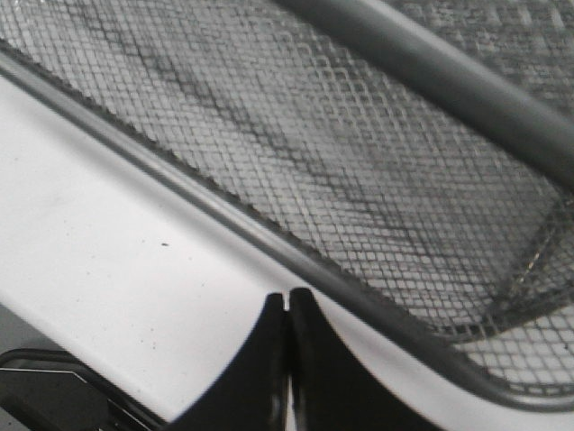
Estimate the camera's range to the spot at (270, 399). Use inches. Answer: The depth is 2.7 inches.
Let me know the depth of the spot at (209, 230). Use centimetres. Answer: Somewhere near 20.2 centimetres.
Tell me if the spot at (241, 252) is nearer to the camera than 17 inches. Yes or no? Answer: Yes
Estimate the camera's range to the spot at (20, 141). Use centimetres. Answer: It's roughly 20.7 centimetres from the lens.
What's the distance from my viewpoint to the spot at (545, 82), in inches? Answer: 6.7 inches from the camera.
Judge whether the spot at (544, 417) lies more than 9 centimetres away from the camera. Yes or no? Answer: Yes
